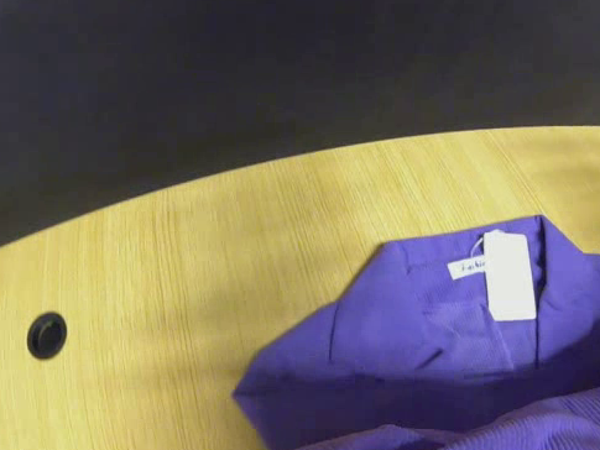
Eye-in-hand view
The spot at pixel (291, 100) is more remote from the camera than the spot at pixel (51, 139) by six centimetres.
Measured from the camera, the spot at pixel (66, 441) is thirty centimetres away.
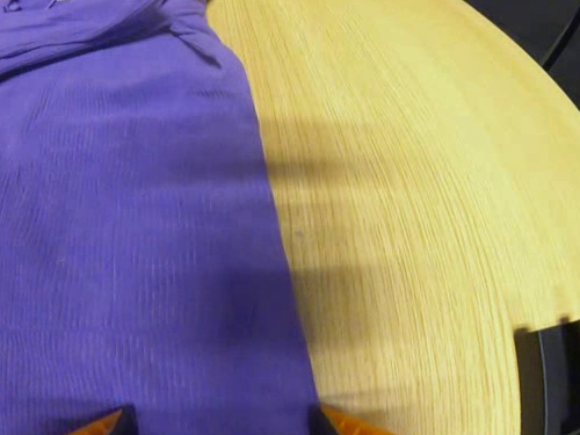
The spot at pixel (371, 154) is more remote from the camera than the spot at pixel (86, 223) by six centimetres.
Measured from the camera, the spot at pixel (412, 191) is twenty centimetres away.
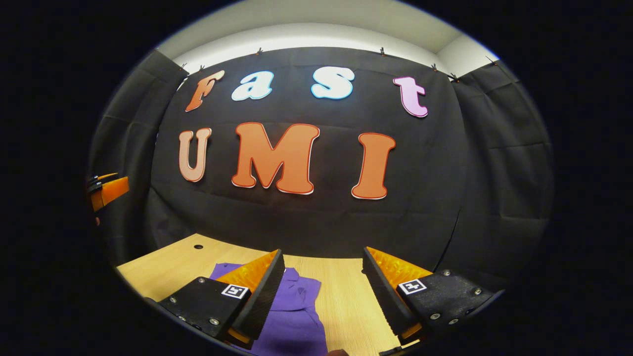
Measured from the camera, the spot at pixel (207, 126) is sixty-one centimetres away.
